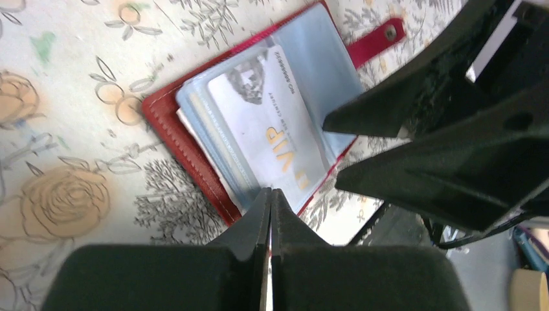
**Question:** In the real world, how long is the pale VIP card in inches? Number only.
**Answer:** 3.4

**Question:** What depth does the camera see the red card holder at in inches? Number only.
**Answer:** 4.8

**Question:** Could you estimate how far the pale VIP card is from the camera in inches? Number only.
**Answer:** 5.8

